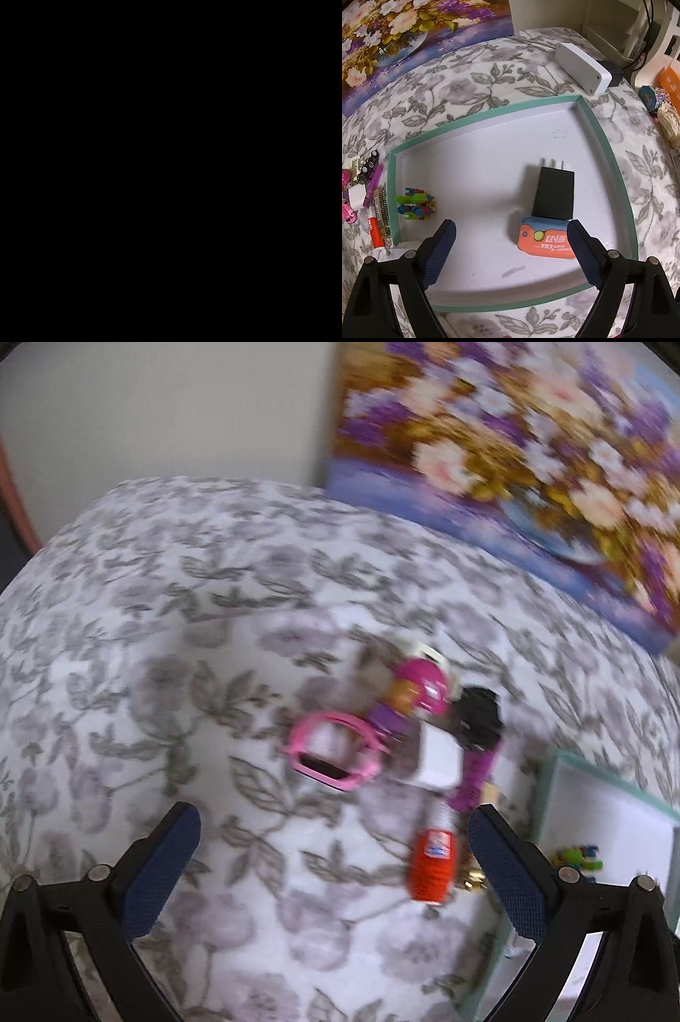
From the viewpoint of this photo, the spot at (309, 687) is 25.8 centimeters away.
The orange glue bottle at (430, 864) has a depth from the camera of 18.1 centimeters.
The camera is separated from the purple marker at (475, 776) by 20.6 centimeters.
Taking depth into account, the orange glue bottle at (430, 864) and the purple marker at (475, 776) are 6.9 centimeters apart.
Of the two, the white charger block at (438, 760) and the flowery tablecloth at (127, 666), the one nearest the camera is the white charger block.
